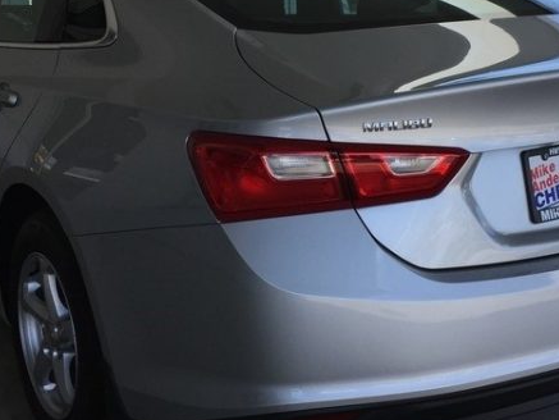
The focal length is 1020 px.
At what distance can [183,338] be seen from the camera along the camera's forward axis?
235 cm

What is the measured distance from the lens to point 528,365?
2.31 m

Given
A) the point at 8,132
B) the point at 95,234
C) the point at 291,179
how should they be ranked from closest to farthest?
the point at 291,179 < the point at 95,234 < the point at 8,132

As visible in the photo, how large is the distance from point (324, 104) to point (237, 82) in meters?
0.24

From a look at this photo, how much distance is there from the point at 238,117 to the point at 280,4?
26.7 inches

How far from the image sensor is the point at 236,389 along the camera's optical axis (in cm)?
228

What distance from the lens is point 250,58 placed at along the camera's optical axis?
2.39m

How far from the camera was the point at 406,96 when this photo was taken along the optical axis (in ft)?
7.24

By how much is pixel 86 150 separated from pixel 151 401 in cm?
65

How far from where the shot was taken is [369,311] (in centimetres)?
217

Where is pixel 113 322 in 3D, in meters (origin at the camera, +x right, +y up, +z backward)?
(-0.41, -0.27, -2.54)

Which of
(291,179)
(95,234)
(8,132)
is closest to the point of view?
(291,179)

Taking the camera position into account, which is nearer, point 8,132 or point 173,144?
point 173,144

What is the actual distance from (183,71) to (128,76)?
0.68 ft

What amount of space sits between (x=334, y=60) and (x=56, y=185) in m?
0.83

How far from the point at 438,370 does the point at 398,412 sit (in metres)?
0.12

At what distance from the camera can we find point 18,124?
9.74 feet

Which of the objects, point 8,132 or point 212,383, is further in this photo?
point 8,132

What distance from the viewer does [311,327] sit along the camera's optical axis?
7.12ft

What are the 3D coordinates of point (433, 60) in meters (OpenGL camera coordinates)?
(0.37, 0.36, -2.41)

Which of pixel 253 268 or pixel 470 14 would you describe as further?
pixel 470 14

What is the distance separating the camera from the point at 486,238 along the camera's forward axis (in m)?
2.27

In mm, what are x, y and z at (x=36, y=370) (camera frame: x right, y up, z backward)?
(-724, -476, -3085)
